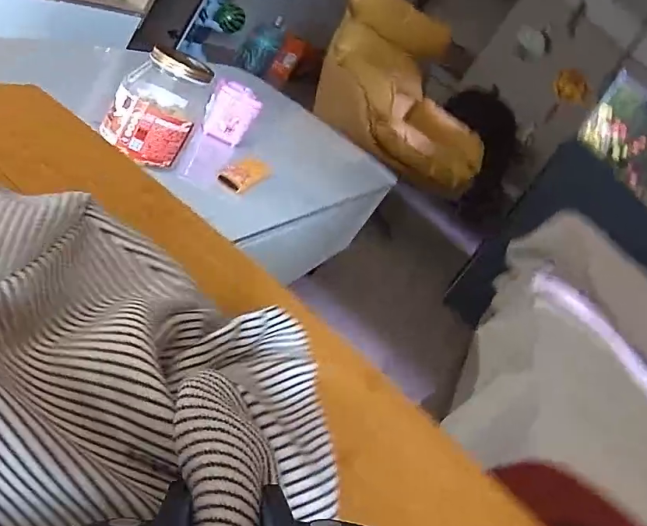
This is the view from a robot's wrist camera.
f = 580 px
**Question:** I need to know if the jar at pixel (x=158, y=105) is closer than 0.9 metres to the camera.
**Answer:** yes

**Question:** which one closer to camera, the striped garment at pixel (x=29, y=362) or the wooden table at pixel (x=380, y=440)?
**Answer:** the striped garment

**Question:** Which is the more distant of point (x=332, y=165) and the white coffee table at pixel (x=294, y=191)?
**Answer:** point (x=332, y=165)

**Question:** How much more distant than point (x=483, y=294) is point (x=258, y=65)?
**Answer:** about 1.72 metres

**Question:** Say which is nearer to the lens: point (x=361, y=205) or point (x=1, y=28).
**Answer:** point (x=361, y=205)

